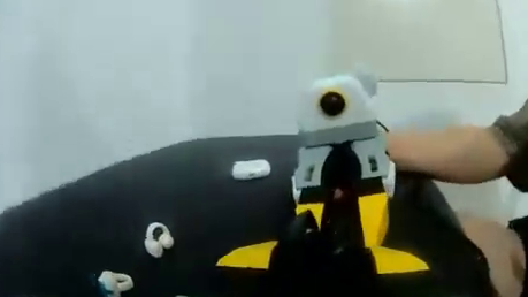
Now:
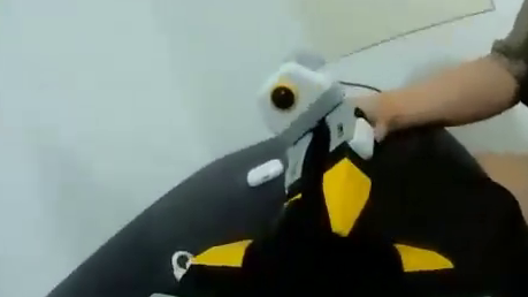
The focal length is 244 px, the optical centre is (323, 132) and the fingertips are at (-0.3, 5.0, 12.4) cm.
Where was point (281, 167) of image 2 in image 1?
[269, 168]
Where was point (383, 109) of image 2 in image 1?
[391, 149]
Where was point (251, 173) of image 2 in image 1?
[236, 165]
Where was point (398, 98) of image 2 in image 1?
[405, 141]
